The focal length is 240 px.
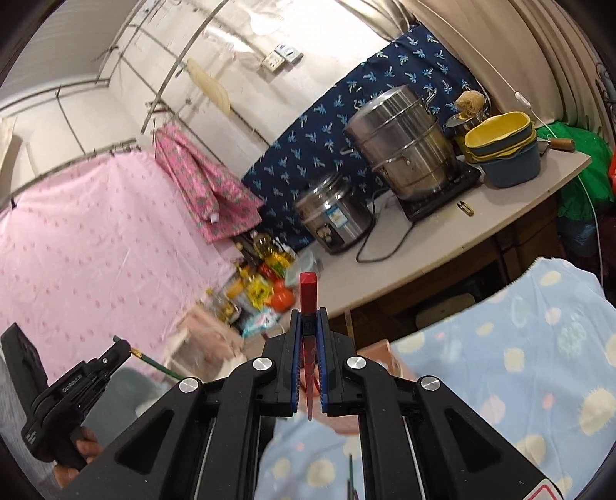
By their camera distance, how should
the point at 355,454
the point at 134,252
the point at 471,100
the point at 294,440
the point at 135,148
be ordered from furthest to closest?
the point at 135,148 > the point at 134,252 > the point at 471,100 > the point at 294,440 > the point at 355,454

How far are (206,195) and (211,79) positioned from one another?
0.57 m

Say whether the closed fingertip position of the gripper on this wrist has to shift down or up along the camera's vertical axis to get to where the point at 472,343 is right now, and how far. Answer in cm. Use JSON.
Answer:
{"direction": "down", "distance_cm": 10.0}

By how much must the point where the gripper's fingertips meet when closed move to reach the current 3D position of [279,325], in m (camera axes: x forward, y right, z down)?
(0.633, -0.101, 0.182)

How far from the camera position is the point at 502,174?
0.43 m

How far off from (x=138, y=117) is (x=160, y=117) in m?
0.28

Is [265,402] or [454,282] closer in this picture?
[265,402]

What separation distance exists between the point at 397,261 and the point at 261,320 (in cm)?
53.8

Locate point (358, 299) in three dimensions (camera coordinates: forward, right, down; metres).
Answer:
(0.621, 0.129, 0.107)

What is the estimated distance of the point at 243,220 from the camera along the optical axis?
1186 millimetres

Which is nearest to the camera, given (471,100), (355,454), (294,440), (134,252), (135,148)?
(355,454)

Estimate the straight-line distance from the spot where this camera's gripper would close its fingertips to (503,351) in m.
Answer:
0.32

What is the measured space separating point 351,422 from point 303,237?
3.532 feet

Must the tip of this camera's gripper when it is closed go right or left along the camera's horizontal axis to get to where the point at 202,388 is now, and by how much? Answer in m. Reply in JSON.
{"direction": "left", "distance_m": 0.035}

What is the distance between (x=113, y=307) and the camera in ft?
2.08

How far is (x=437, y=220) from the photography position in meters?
0.60

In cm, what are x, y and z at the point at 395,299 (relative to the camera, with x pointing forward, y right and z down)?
(71.2, 27.0, 12.8)

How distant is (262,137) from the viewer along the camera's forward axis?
1108mm

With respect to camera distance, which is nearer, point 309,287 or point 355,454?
point 309,287

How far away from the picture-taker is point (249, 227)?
3.900 ft

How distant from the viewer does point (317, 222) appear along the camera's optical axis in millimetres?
863

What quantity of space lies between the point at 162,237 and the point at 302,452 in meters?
1.02

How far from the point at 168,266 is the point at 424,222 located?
1007 mm

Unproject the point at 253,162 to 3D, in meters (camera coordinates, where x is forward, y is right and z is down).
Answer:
(1.194, -0.306, -0.518)

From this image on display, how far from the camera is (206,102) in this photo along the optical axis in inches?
40.64

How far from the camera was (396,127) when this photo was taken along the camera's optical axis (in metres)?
0.53

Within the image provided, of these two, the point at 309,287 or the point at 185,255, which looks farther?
the point at 185,255
